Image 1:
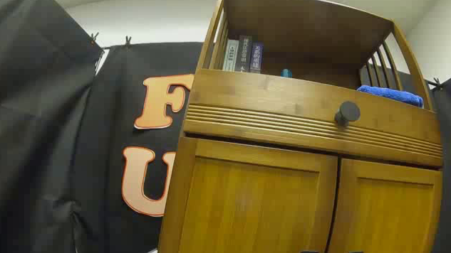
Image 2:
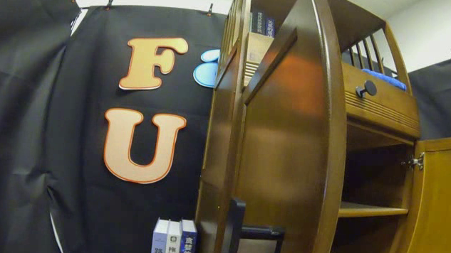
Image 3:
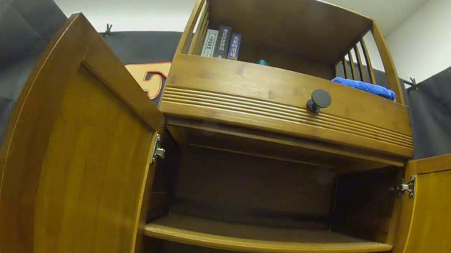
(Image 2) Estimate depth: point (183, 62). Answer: ~912 mm
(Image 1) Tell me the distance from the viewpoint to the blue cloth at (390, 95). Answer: ~414 mm
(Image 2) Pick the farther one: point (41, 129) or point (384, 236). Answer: Point (41, 129)
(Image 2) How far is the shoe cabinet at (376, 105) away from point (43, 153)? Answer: ~1076 mm
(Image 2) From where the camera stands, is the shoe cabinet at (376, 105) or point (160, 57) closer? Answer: The shoe cabinet at (376, 105)
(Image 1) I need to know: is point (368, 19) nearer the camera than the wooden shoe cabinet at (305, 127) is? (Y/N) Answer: N
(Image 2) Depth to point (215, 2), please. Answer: ~1123 mm
